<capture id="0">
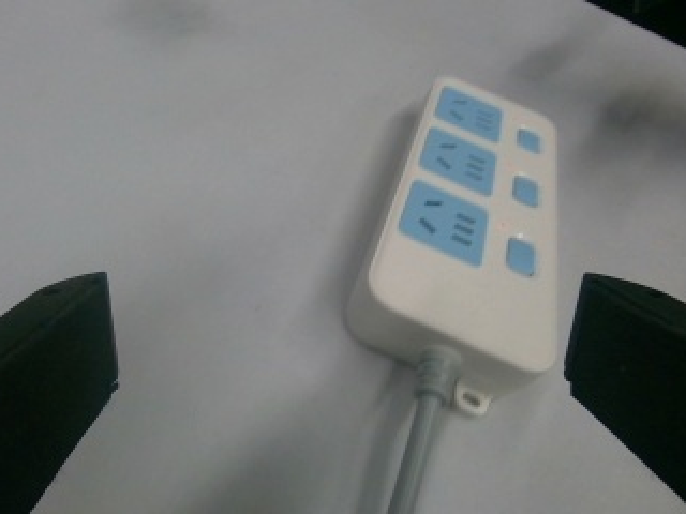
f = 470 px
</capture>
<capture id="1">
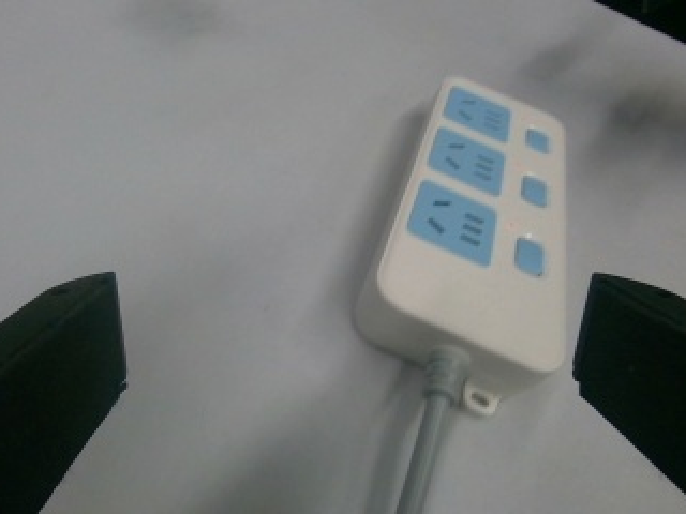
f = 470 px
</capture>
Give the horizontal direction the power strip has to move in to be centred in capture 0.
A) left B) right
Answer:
A
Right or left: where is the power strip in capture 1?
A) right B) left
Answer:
A
